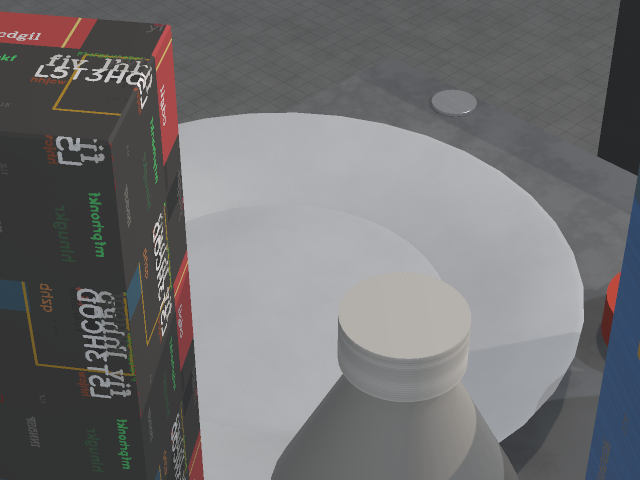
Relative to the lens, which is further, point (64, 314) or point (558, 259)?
point (558, 259)

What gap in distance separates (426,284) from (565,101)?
2.055 m

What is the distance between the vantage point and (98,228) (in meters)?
0.334

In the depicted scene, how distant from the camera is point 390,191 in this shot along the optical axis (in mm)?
663

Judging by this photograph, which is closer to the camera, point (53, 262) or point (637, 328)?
point (53, 262)

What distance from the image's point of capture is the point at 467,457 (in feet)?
1.045

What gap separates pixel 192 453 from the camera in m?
0.447

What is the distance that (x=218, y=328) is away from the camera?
0.591m

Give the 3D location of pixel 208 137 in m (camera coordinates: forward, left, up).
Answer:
(0.686, 0.056, 0.051)

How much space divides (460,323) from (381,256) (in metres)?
0.327

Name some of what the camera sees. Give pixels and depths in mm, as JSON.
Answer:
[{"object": "coin", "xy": [454, 103], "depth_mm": 742}]

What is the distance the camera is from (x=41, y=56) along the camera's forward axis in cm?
35.0

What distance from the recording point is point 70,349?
361 mm

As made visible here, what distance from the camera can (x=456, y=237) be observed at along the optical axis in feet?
2.083

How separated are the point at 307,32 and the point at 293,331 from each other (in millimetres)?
1963

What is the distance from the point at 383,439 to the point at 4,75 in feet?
0.430

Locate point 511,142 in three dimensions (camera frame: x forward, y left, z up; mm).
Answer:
(715, -100, 51)

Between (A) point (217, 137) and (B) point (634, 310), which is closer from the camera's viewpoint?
(B) point (634, 310)
